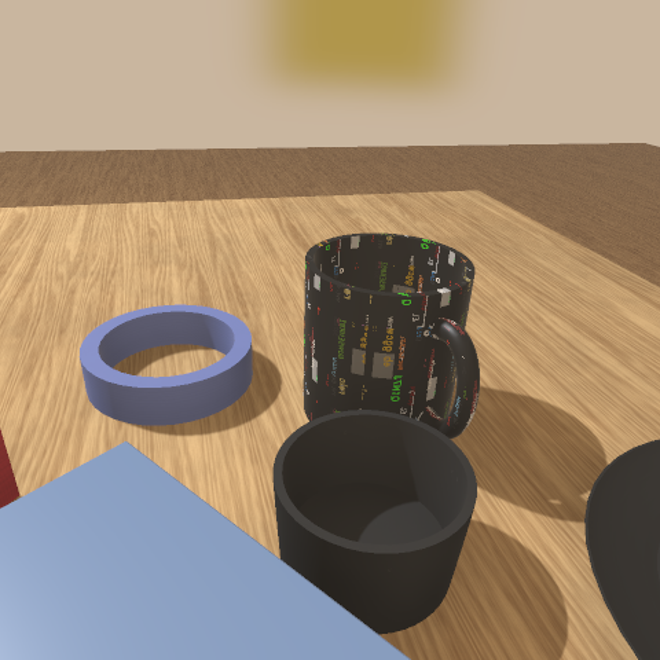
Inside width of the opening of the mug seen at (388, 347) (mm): 76
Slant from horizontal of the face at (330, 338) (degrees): 90
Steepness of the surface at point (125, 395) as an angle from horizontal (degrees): 90
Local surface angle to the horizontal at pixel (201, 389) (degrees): 90
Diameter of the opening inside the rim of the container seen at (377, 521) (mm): 68
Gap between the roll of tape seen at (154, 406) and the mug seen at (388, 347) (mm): 33
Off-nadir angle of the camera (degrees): 62
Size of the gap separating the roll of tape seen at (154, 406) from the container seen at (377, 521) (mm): 83
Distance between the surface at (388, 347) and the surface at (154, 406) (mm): 126
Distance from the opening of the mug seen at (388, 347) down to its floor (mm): 81
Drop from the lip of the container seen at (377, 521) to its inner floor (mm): 36
